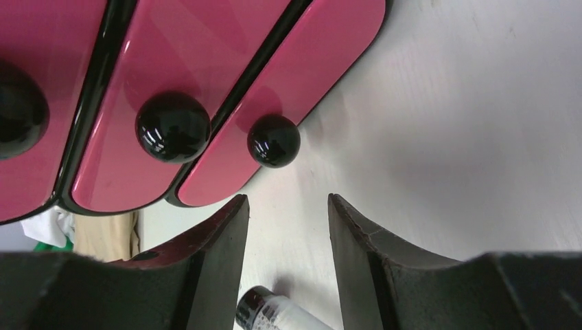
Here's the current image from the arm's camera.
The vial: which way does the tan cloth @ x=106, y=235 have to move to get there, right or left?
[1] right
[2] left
[1] right
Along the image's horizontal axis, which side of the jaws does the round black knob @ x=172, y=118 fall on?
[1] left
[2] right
[1] left
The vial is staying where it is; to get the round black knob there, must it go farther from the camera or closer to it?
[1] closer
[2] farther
[2] farther
